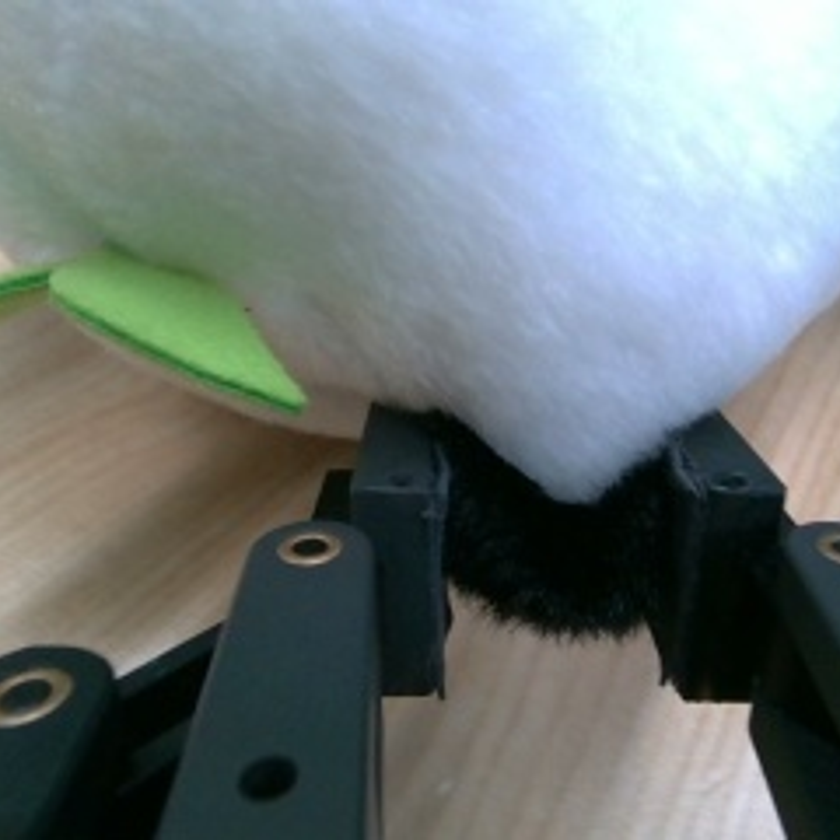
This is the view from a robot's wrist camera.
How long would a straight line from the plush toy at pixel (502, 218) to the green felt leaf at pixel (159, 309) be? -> About 38 millimeters.
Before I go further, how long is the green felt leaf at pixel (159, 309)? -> That's around 28 millimeters.
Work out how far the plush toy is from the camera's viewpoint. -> Its depth is about 75 millimeters.
